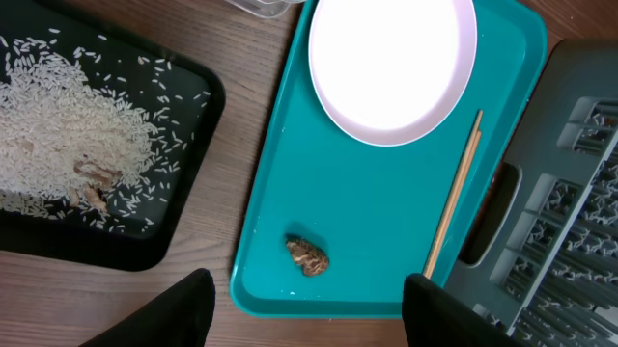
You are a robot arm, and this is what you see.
Q: left shift needed to align gripper with the black tray at x=65, y=240?
[1] No [2] Yes
A: 2
Q: What's the distance from the claw tips to the brown food scrap at x=310, y=256?
[1] 50.0 cm [2] 25.0 cm
A: 2
Q: Let me know the depth of the teal tray at x=351, y=194.
[1] 20.7 cm [2] 36.2 cm
A: 2
Q: With depth held fixed, what translation aligns the gripper with the round white plate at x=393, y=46?
[1] 8.5 cm left, 4.9 cm down [2] 8.5 cm right, 4.9 cm down [3] 8.5 cm right, 4.9 cm up [4] 8.5 cm left, 4.9 cm up
A: 3
Q: How far does the hand need to go straight ahead to be even with the black tray at x=65, y=240?
[1] 6.7 cm [2] 4.6 cm [3] 9.9 cm [4] 14.4 cm
A: 4
Q: State the lateral offset of the teal tray at x=351, y=194 with respect to the gripper tips.
[1] 4.7 cm right [2] 4.7 cm left
A: 1
